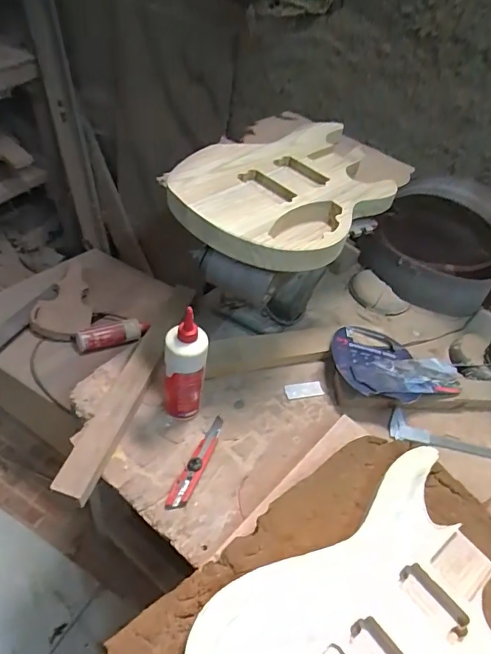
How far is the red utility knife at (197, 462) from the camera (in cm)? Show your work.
Opposite edges: (220, 416), (169, 509)
Physical size across the line of sight ≈ 17.4 cm
Apparent size = √((220 − 169)² + (509 − 416)²) = 106 px
Focal length ≈ 460 px
Distance from the camera = focal length × physical size / apparent size = 460 × 17.4 / 106 = 75.5 cm
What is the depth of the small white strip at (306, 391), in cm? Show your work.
Opposite edges: (284, 393), (322, 388)
Physical size across the line of sight ≈ 7.3 cm
Apparent size = √((322 − 284)² + (393 − 388)²) = 38 px
Distance from the camera = focal length × physical size / apparent size = 460 × 7.3 / 38 = 88.4 cm
